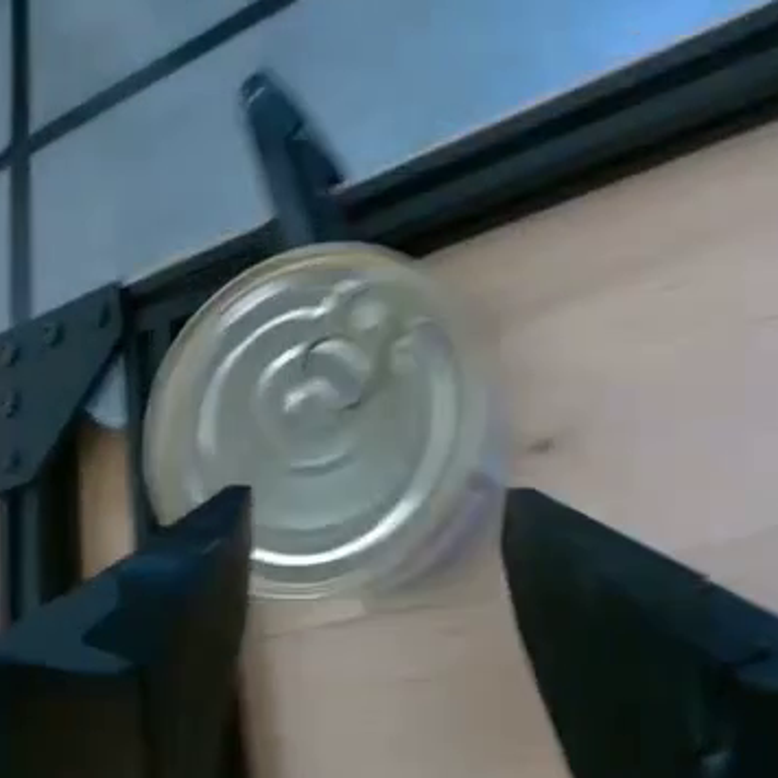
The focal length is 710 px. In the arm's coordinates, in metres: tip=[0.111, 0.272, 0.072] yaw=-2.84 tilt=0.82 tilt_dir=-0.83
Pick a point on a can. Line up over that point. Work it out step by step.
Can: pixel (322, 405)
Where the gripper would land: (477, 583)
Offset right in the image ≈ -0.027 m
Offset up in the image ≈ 0.041 m
Image right, in the arm's axes = (cos(yaw), sin(yaw)) = (cos(-2.84), sin(-2.84)) = (-0.955, -0.297)
Image up, in the arm's axes = (-sin(yaw), cos(yaw)) = (0.297, -0.955)
Move = offset right × image right + offset up × image up = -0.027 × (-0.955, -0.297) + 0.041 × (0.297, -0.955) = (0.038, -0.031) m
Goal = tip + move = (0.111, 0.272) + (0.038, -0.031) = (0.149, 0.241) m
Distance to move = √(0.038² + (-0.031)²) = 0.049 m
Already lined up (within 0.02 m)? 0.049 ≥ 0.02, so no
